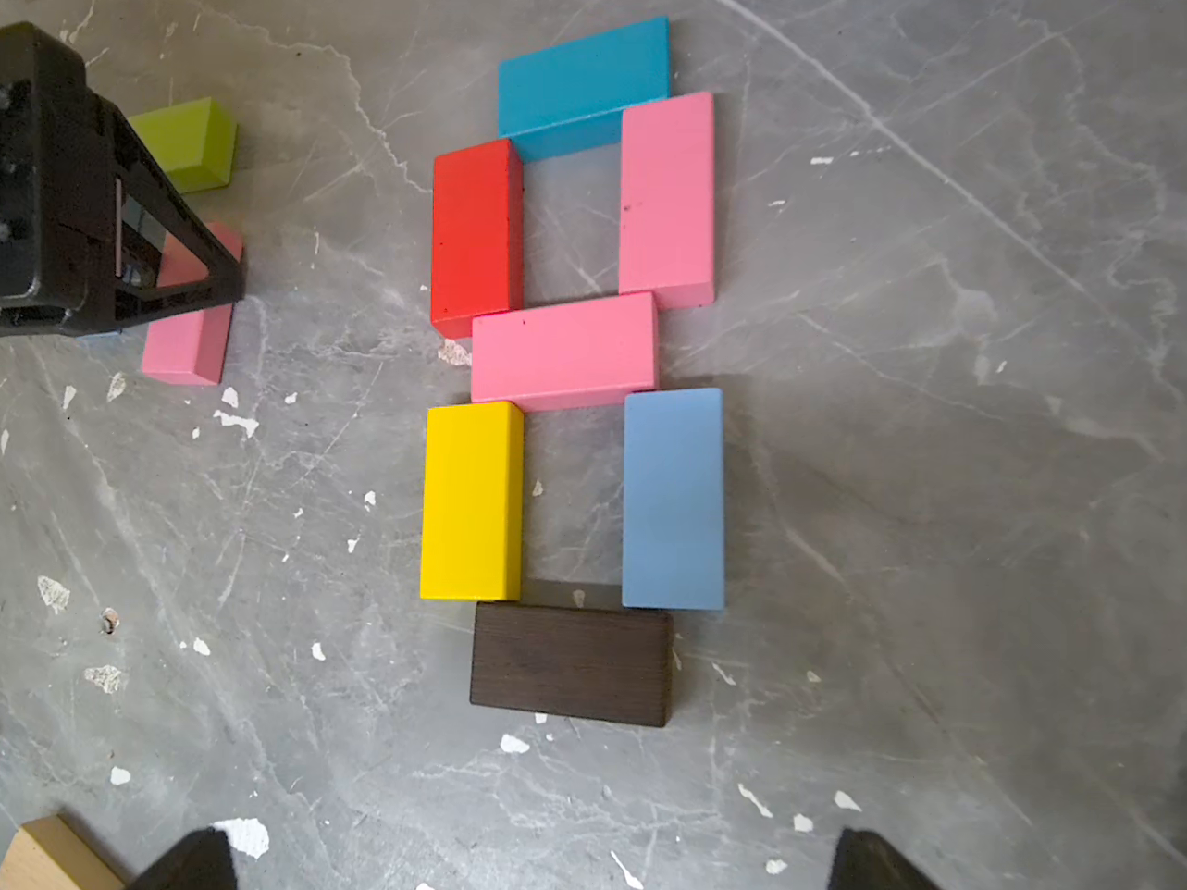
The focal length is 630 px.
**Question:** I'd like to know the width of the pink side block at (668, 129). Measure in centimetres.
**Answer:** 2.8 centimetres

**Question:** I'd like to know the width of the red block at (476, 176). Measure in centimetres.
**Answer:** 3.1 centimetres

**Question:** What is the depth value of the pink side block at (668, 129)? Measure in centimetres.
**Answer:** 19.8 centimetres

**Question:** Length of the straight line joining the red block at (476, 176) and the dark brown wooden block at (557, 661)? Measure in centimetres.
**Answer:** 15.5 centimetres

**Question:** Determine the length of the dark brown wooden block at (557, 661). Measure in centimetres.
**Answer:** 5.8 centimetres

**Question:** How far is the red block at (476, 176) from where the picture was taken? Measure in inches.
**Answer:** 8.5 inches

